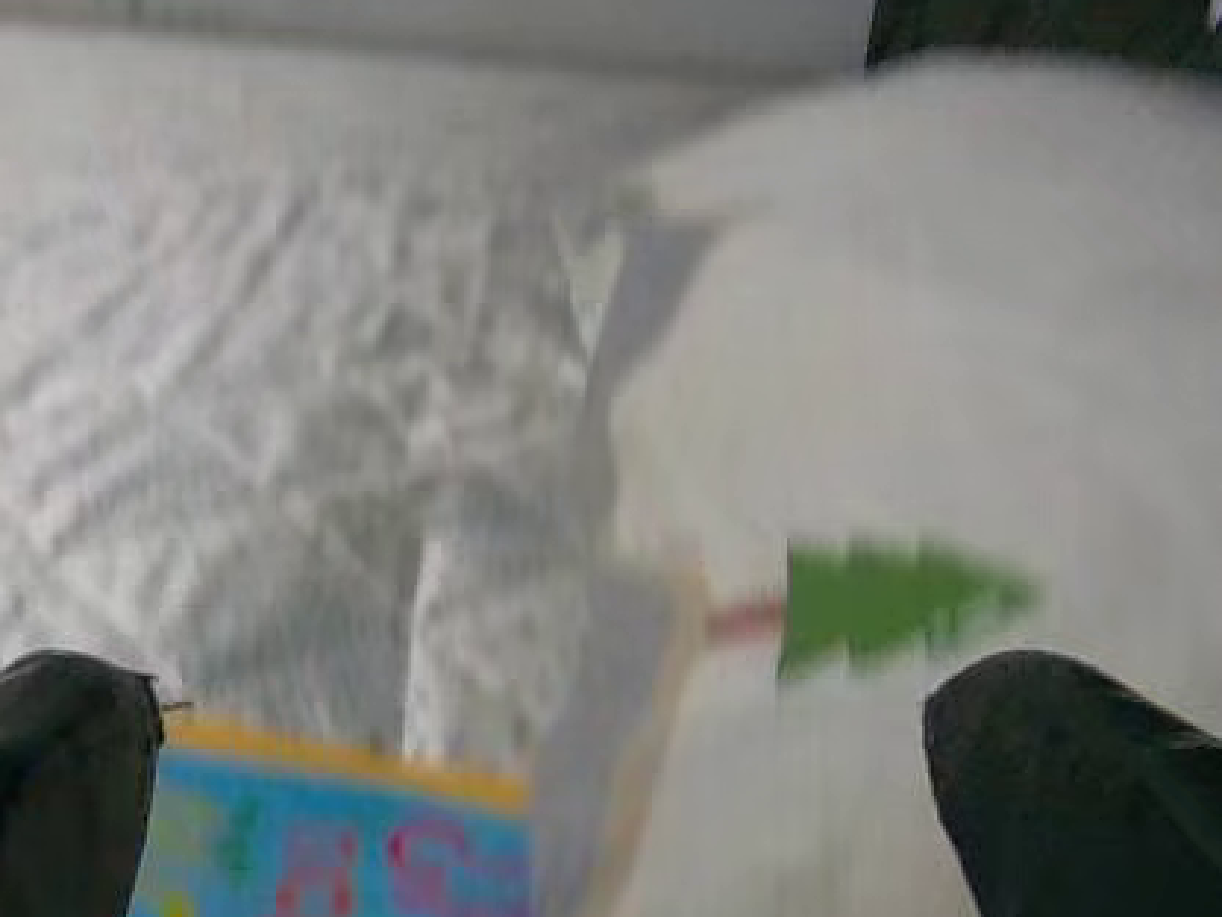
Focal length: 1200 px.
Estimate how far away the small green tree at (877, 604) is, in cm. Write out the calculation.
Actual size ≈ 4.3 cm
Opposite edges: (785, 613), (1031, 590)
Apparent size = √((1031 − 785)² + (613 − 590)²) = 247 px
Depth = focal length × actual size / apparent size = 1200 × 4.3 / 247 = 20.9 cm
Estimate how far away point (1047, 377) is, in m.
0.252
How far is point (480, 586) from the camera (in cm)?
46.0
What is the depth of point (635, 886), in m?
0.207
